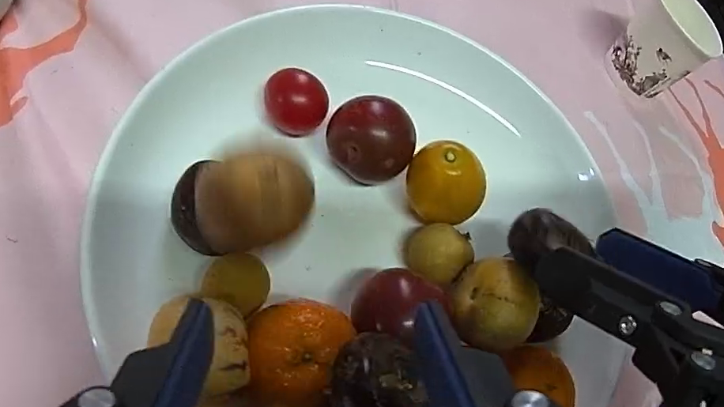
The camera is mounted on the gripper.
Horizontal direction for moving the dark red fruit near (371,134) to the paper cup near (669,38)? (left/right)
Right
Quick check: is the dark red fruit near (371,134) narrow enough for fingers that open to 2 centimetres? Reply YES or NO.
NO
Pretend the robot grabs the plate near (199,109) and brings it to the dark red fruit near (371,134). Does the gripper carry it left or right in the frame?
Right
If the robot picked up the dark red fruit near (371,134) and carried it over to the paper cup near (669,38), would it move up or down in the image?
Up
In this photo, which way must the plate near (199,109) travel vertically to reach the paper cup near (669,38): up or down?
Up
